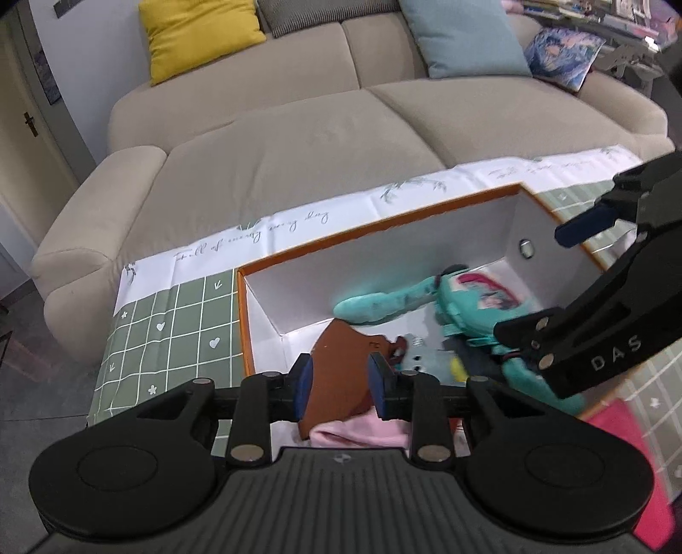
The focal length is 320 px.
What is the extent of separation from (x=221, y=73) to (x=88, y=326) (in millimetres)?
860

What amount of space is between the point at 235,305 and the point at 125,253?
14.39 inches

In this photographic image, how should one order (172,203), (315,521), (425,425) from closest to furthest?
1. (315,521)
2. (425,425)
3. (172,203)

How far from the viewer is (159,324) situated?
0.391 m

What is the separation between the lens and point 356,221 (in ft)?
1.470

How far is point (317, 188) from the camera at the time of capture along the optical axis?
1.730ft

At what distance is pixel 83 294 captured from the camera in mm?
541

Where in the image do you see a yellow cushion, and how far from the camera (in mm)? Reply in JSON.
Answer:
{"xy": [196, 33], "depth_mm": 734}

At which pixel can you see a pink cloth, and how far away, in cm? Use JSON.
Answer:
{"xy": [362, 431], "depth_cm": 23.0}

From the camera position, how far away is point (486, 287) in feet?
0.970

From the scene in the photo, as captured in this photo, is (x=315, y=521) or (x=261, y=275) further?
(x=261, y=275)

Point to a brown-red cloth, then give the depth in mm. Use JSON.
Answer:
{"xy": [345, 375], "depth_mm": 281}

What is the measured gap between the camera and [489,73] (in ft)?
2.641

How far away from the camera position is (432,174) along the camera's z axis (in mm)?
512

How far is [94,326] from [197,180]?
1.372 ft

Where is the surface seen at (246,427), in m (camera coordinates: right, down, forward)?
(-0.022, 0.033, 0.067)

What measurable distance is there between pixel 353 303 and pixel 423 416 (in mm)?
246

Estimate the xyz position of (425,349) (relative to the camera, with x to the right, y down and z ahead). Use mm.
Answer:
(73, 57, 269)

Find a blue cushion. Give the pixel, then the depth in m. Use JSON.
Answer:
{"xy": [464, 38], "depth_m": 0.758}

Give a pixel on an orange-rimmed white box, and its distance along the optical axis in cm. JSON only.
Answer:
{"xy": [376, 227], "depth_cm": 26.8}

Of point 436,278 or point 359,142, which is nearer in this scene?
point 436,278

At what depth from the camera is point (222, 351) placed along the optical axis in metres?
0.343

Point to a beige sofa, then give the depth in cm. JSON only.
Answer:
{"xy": [320, 127], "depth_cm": 69.6}
